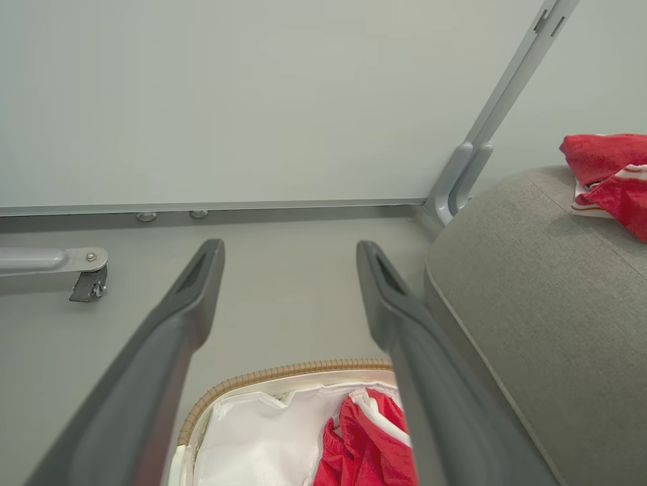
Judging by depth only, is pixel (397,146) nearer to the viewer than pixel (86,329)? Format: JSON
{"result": false}
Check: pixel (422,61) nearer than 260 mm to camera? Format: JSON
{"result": false}
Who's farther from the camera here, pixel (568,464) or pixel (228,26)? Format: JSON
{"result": "pixel (228,26)"}
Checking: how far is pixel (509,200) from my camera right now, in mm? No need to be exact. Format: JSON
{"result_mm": 501}
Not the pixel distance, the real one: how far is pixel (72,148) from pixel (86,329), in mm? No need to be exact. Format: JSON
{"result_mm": 305}
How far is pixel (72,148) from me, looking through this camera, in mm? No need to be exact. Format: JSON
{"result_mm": 493}
